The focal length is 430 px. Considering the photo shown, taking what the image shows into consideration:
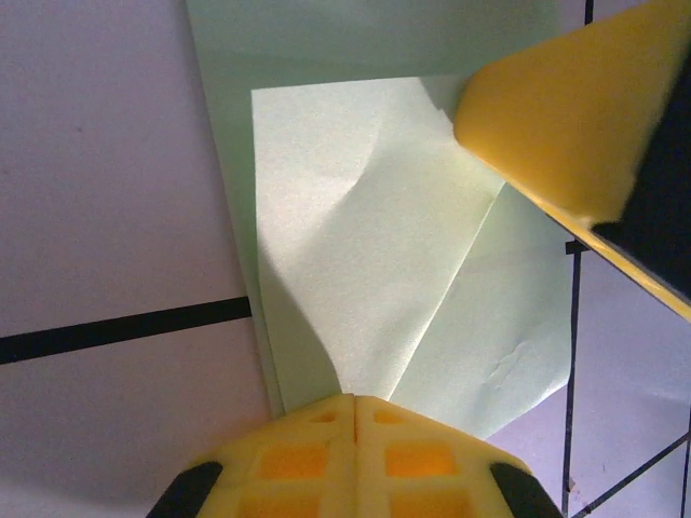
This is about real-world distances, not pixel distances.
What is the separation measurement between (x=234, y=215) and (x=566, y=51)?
6.2 centimetres

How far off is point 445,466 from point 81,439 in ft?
0.192

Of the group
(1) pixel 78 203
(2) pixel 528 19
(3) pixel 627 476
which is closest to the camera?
(1) pixel 78 203

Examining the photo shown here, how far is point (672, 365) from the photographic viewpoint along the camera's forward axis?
0.181 m

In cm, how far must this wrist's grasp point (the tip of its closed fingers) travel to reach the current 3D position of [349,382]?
0.8

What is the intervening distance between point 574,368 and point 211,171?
131mm

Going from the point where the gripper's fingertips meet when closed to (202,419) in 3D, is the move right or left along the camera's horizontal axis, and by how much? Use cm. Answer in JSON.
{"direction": "left", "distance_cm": 2.7}

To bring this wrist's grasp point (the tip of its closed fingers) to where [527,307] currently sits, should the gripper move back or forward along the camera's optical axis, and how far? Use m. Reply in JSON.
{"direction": "forward", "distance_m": 0.030}

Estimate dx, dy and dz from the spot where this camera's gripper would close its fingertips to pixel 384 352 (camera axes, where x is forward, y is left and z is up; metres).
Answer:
(0.004, -0.008, 0.013)

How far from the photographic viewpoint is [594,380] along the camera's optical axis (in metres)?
0.149

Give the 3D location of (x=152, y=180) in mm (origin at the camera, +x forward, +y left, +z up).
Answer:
(69, 31, 13)

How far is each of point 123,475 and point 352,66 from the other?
0.086 meters

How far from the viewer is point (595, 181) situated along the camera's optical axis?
6.3 cm

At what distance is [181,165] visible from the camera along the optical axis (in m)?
0.071

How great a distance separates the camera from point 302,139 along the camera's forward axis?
81mm

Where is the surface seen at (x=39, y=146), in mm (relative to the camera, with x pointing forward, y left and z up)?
(60, 43, 16)

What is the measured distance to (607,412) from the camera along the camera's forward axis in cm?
15.6

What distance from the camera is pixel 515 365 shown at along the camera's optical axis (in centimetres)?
12.4

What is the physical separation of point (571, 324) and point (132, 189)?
0.431 ft

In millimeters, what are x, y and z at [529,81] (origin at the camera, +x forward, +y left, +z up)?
(75, -33, 32)

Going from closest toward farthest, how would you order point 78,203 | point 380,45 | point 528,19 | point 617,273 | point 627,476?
1. point 78,203
2. point 380,45
3. point 528,19
4. point 617,273
5. point 627,476

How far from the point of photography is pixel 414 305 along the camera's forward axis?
0.331ft

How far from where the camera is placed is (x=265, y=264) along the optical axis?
0.264 feet

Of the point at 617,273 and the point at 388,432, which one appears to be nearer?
the point at 388,432

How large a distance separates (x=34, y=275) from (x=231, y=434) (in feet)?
0.143

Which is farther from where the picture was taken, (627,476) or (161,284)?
(627,476)

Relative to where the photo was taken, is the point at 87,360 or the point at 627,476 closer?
the point at 87,360
